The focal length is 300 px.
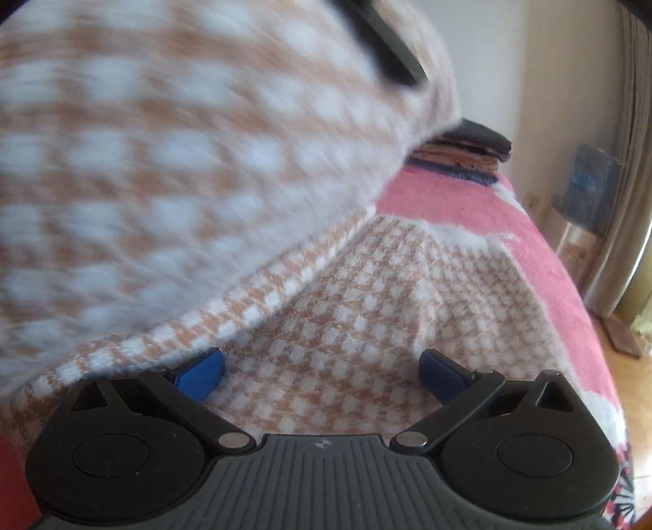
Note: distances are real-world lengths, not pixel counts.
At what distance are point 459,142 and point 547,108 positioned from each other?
3.672ft

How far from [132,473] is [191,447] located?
14 millimetres

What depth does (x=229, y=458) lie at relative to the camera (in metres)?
0.05

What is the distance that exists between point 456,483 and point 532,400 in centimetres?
3.8

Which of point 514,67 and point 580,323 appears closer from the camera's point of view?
point 580,323

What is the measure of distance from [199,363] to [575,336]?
0.28 metres

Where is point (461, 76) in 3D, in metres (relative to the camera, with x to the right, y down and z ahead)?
(0.661, -0.986, 1.107)

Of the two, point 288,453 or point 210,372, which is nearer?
point 288,453

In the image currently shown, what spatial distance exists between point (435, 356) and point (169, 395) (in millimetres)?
95

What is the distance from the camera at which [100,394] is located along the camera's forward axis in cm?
6.4

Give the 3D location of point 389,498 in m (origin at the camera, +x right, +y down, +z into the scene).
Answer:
(0.011, 0.035, 0.039)

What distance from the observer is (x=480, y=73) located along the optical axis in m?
1.07

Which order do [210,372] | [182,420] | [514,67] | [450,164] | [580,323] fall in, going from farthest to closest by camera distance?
[514,67], [450,164], [580,323], [210,372], [182,420]

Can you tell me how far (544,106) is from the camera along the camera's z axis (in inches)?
41.07

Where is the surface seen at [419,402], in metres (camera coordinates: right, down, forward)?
(0.042, 0.054, 0.123)

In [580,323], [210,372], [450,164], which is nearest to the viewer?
[210,372]

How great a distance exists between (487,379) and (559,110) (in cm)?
174.3

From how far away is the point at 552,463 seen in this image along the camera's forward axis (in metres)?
0.04

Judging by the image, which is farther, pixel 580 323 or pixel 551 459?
pixel 580 323

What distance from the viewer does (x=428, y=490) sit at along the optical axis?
40 millimetres

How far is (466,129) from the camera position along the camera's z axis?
54.2 centimetres

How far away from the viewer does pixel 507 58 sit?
0.98 metres

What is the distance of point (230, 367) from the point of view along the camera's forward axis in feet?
0.45
